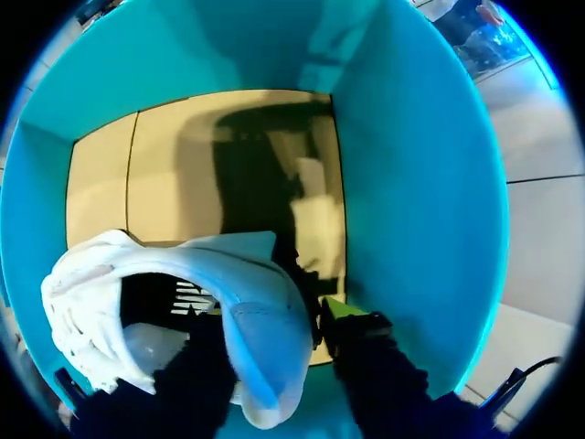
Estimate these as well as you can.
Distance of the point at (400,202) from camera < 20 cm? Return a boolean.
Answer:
true
